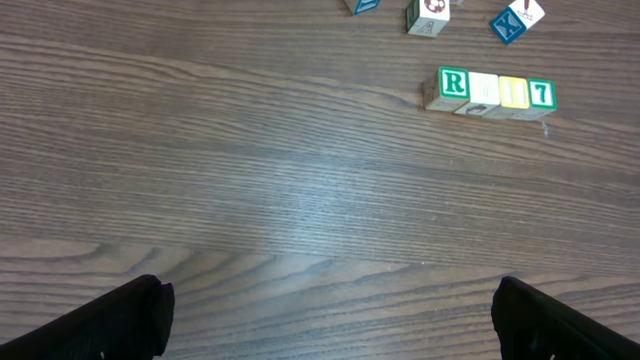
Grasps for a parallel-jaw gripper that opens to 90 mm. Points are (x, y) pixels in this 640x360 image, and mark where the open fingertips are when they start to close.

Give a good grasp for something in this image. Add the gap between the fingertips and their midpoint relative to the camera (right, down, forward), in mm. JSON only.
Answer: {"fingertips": [[479, 70], [488, 133]], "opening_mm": 66, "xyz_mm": [161, -79, 320]}

